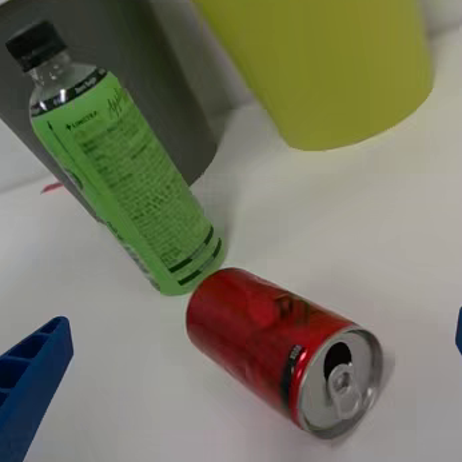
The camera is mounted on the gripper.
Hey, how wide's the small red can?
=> 0.048 metres
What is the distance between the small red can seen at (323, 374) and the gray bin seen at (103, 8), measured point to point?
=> 0.348 metres
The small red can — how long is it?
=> 0.110 metres
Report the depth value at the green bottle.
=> 0.320 metres
